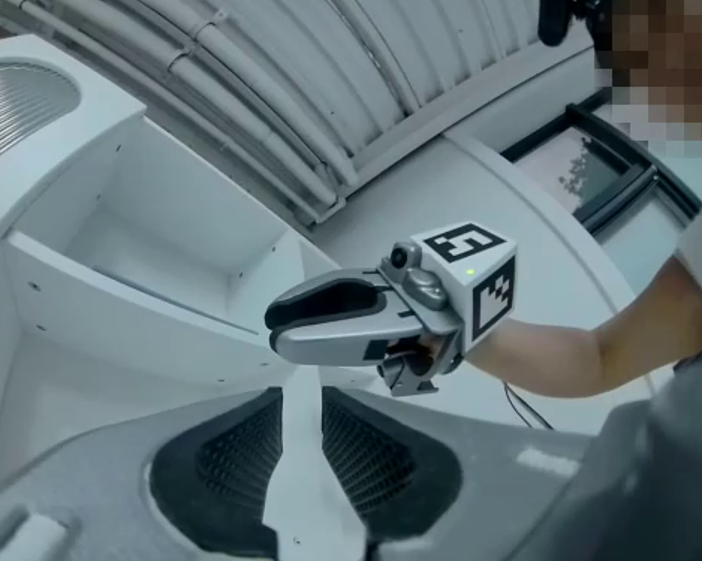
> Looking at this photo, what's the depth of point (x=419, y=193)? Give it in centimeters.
It's 118.4 cm away.
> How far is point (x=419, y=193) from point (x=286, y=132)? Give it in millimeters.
Around 823 mm.
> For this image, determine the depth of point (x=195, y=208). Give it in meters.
I'd say 0.395 m.
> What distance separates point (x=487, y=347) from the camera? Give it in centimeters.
Maybe 21.5 cm.
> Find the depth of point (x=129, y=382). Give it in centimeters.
That's 24.5 cm.
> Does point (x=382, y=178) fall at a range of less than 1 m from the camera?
No
